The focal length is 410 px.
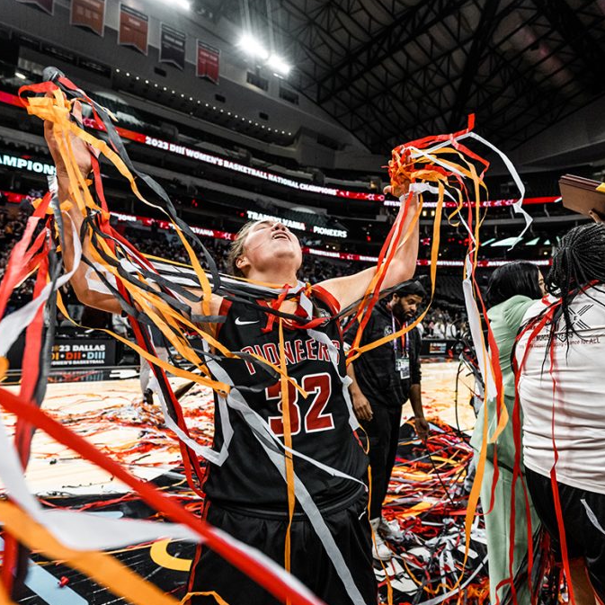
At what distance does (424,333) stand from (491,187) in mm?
19027

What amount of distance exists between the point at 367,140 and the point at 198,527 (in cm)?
3118

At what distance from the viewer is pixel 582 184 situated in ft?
5.69

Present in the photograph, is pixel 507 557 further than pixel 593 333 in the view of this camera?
Yes

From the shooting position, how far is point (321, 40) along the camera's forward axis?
66.8 feet

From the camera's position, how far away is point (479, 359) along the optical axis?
56.1 inches

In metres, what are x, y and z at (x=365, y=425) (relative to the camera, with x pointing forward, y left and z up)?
(2.58, -0.40, -0.79)

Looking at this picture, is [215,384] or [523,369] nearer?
[215,384]

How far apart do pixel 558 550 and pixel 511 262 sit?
1.29 meters

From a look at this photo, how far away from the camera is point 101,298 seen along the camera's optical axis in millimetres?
1225

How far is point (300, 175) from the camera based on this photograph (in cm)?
2699

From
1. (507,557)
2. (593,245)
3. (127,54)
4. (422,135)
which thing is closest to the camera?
(593,245)

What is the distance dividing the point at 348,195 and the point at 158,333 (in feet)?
89.5

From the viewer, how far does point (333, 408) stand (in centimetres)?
135

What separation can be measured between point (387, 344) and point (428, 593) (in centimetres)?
137

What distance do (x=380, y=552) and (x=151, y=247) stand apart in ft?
64.9

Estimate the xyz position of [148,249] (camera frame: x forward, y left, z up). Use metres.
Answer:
(19.77, 7.48, 2.57)

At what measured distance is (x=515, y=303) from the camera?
1.90 m

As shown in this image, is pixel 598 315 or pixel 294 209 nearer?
pixel 598 315

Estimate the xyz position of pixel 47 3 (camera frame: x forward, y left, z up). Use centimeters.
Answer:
(1432, 896, 1050)

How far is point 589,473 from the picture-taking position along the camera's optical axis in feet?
4.06

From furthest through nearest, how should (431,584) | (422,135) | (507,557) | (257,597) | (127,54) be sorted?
(422,135), (127,54), (431,584), (507,557), (257,597)

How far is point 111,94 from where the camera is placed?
1973 cm
